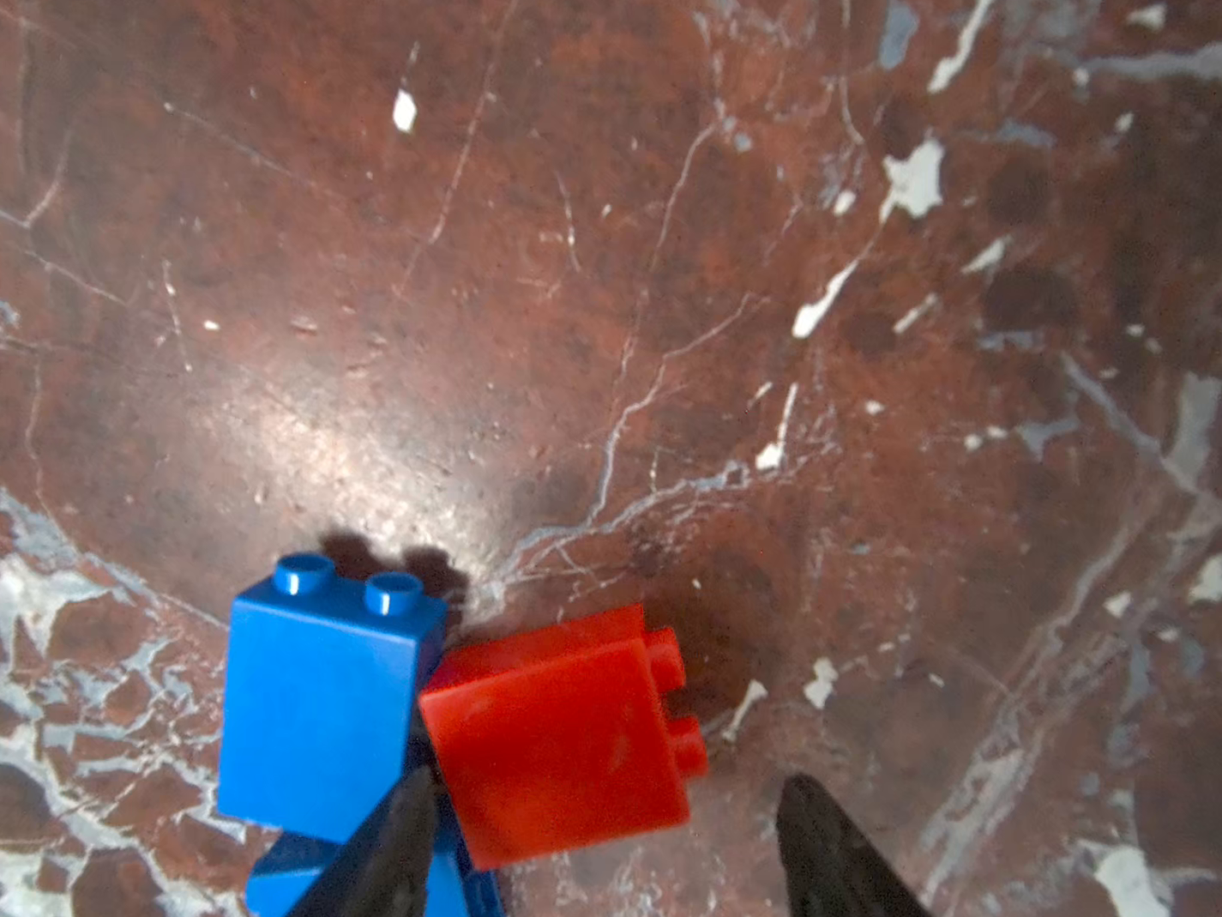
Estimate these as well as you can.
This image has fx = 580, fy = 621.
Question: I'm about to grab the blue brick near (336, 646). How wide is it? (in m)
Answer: 0.032 meters.

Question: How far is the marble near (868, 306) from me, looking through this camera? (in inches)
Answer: 3.8 inches.

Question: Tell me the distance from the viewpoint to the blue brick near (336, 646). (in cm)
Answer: 9.4 centimeters.

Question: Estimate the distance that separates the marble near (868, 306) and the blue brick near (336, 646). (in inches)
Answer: 4.0 inches.

